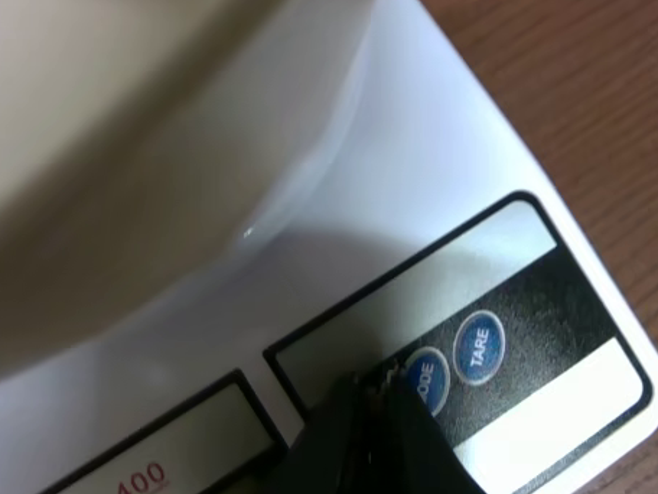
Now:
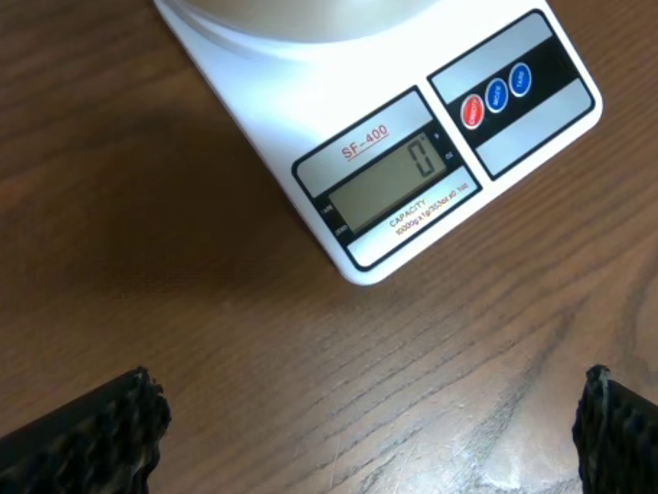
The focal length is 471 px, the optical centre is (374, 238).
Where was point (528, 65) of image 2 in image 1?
[499, 315]
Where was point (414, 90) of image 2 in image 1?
[235, 381]
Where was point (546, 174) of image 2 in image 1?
out of view
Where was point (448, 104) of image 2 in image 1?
[310, 409]
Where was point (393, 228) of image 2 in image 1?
out of view
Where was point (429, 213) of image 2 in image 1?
out of view
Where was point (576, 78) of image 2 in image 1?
[605, 341]
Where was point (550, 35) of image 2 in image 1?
[550, 246]
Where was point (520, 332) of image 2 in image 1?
out of view
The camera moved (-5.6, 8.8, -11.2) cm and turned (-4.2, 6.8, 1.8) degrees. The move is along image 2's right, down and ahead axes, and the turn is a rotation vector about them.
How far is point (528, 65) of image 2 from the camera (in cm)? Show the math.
Match in image 1: (499, 315)
Lens distortion: small
With the camera's turn undone = (499, 315) rotated by (4.2, -6.8, -1.8) degrees = (442, 276)
Disparity in y = 276 - 65 = 211 px
Pixels from centre = 276 - 238 = 38 px
Depth = (focal length * move down - pixels from centre * move ahead) / disparity = (471 * 8.8 - 38 * (-11.2)) / 211 = (4144.8 - (-425.6)) / 211 = 4570.4 / 211 = 21.7 cm
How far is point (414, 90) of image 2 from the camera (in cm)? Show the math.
Match in image 1: (235, 381)
Lens distortion: small
With the camera's turn undone = (235, 381) rotated by (4.2, -6.8, -1.8) degrees = (179, 354)
Disparity in y = 354 - 90 = 264 px
Pixels from centre = 354 - 238 = 116 px
Depth = (focal length * move down - pixels from centre * move ahead) / disparity = (471 * 8.8 - 116 * (-11.2)) / 264 = (4144.8 - (-1299.2)) / 264 = 5444 / 264 = 20.6 cm
